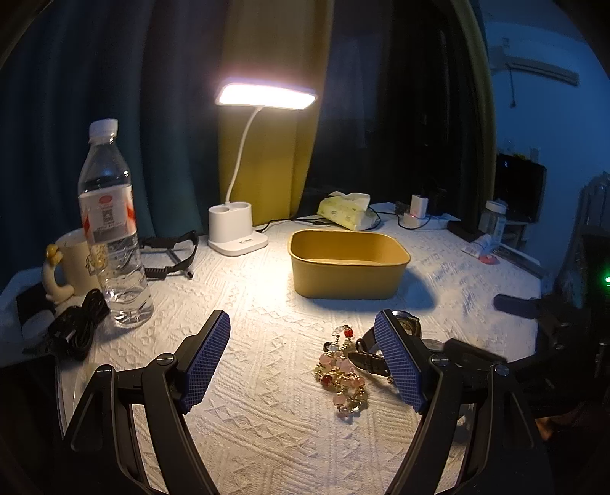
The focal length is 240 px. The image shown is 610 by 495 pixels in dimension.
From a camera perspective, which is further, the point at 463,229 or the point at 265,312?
the point at 463,229

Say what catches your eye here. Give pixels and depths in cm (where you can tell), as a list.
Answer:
- charger (415, 209): 58.7 cm
- yellow box (347, 262)
- lit desk lamp (238, 228): 43.9 cm
- water bottle (111, 228)
- tissue pack (345, 209): 52.5 cm
- mug (70, 262)

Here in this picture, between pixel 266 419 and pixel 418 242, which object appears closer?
pixel 266 419

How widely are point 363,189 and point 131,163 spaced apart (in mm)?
693

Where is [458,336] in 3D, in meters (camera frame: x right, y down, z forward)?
(0.190, 0.107, 0.224)

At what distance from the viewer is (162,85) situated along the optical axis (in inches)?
11.64

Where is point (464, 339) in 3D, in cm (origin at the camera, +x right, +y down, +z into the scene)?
(19.6, 10.9, 21.8)

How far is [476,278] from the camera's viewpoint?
0.344 metres

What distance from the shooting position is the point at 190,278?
322 mm

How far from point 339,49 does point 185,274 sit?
0.975 meters

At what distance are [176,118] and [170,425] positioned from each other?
468 millimetres

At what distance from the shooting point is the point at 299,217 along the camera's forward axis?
24.99 inches

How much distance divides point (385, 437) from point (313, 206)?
0.594 metres

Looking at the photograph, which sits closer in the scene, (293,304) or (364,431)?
(364,431)

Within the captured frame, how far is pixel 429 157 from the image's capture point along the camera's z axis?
0.995 m

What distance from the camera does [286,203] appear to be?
22.46 inches

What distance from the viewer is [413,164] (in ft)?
3.339

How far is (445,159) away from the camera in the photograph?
0.955 meters
